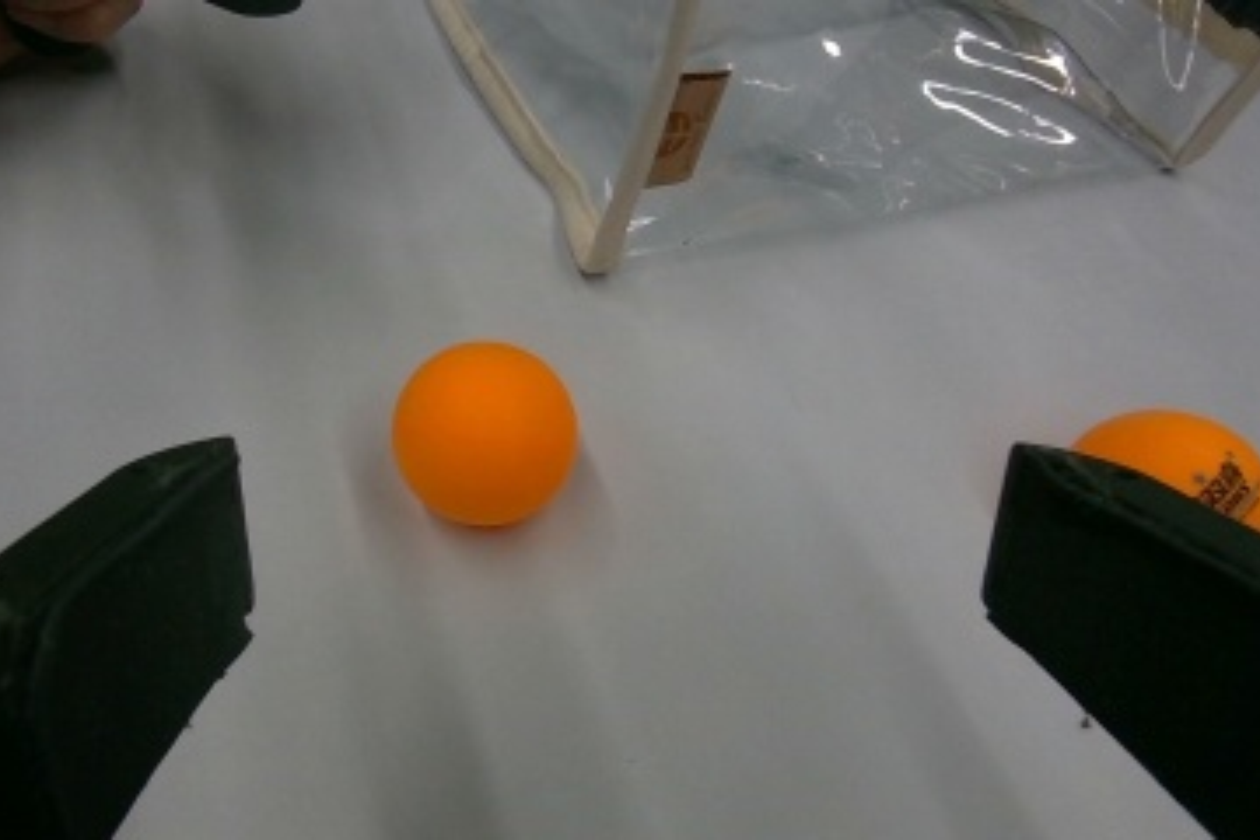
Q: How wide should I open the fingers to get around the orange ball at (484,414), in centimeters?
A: ~3.8 cm
